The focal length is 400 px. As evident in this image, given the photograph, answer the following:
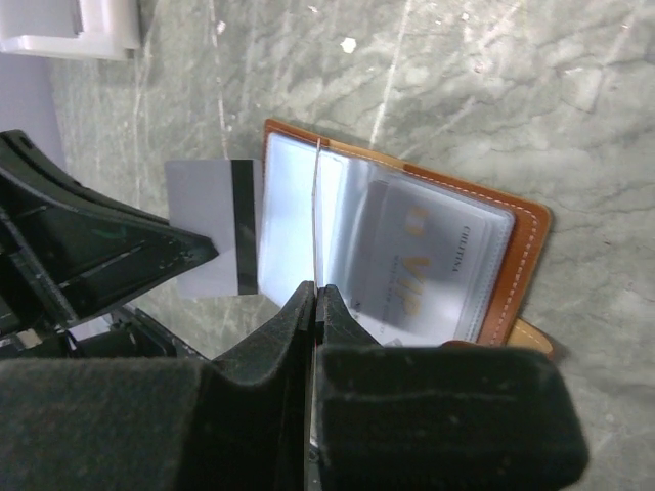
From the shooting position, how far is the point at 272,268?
9.02 inches

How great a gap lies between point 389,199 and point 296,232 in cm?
5.9

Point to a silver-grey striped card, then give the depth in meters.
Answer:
[205, 227], 0.234 meters

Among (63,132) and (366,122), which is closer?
(366,122)

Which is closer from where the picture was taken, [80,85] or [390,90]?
[390,90]

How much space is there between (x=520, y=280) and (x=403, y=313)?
5.3cm

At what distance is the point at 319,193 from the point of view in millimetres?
194

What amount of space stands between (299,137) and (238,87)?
67 millimetres

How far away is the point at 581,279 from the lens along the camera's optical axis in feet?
0.413

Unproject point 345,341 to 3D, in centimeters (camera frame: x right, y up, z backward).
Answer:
(0.2, -2.2, -9.0)

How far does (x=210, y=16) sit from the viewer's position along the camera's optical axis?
252 mm

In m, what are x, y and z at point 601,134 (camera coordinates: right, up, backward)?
(0.077, 0.031, -0.115)

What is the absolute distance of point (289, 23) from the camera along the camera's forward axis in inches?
7.91

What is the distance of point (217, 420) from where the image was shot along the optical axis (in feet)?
0.126

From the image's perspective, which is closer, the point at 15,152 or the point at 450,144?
the point at 450,144

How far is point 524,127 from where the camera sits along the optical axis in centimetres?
13.0

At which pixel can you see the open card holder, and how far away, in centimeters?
[529, 246], 13.3 centimeters

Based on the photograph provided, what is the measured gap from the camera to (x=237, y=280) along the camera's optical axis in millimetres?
250

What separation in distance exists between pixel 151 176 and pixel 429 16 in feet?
1.005
